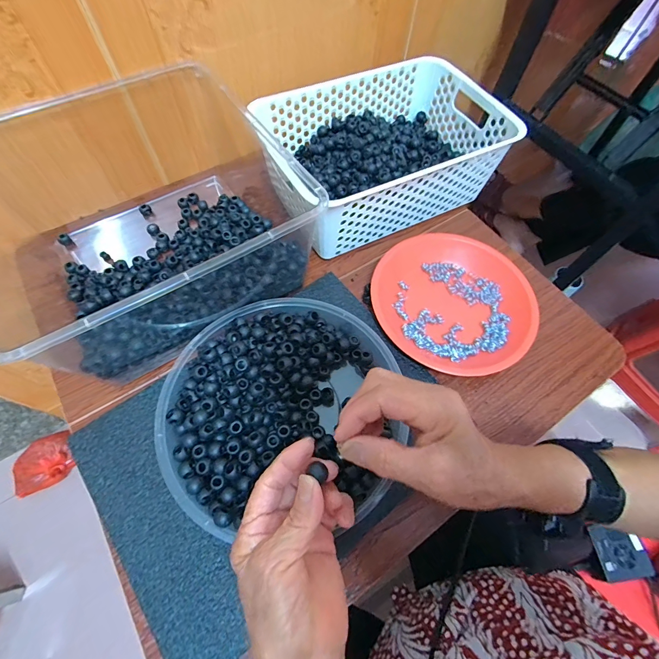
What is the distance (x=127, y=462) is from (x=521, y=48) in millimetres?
891

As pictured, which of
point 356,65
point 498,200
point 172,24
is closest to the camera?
point 172,24

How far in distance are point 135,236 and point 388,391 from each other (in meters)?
0.43

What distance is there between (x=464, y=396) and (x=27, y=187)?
58.7 centimetres

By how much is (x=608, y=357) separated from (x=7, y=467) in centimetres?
122.3

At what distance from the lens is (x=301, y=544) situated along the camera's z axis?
0.710 ft

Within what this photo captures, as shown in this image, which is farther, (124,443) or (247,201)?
(247,201)

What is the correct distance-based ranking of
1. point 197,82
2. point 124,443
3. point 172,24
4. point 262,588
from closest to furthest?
point 262,588 < point 124,443 < point 172,24 < point 197,82

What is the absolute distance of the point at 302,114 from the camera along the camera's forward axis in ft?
1.56

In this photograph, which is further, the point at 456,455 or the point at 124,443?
the point at 124,443

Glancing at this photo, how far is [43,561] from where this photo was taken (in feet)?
2.49

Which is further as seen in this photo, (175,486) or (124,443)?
(124,443)

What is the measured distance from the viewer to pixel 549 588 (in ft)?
1.09

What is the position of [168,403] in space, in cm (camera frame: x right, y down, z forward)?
(-15.6, 7.1, 33.4)

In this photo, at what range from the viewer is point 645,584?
53.4cm

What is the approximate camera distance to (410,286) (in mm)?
451

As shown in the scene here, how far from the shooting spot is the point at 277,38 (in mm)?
457

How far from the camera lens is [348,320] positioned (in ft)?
1.26

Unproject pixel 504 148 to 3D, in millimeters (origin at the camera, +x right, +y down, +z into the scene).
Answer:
(221, -229, 436)

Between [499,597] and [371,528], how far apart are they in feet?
0.45

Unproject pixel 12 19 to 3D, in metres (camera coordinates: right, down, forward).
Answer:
(-0.294, -0.287, 0.319)

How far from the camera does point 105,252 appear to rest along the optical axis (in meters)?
0.46

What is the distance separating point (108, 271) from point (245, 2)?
1.196 ft
